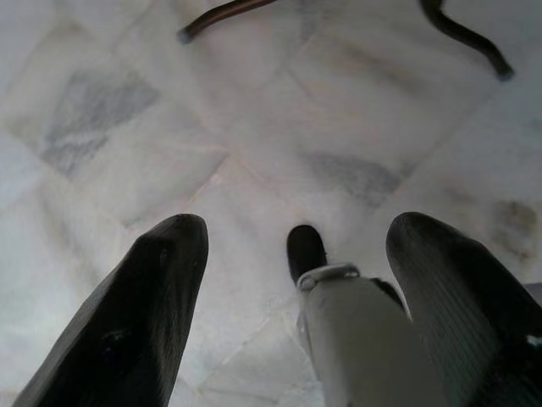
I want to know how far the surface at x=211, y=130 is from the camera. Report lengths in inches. approximately 26.2 in
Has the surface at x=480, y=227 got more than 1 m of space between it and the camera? no
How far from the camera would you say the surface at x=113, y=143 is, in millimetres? approximately 672 mm
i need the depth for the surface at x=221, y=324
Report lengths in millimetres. approximately 655 mm
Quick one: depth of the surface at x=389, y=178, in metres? approximately 0.661 m
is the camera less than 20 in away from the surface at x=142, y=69 no
